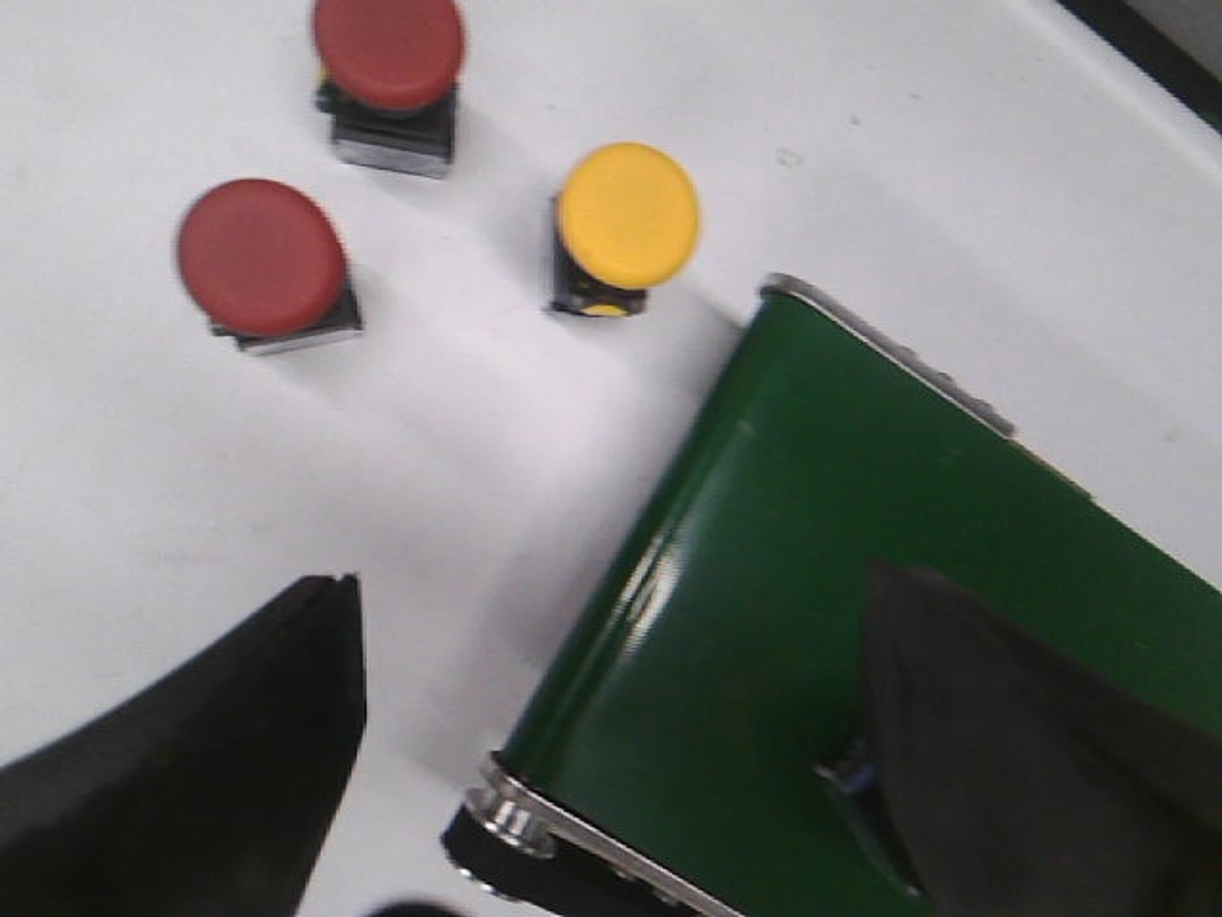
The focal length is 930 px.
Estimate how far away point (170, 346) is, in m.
0.292
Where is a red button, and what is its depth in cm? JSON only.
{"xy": [260, 256], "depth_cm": 22.8}
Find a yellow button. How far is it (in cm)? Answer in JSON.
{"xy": [631, 209], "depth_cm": 24.8}
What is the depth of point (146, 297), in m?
0.291
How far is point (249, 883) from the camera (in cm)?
8.6
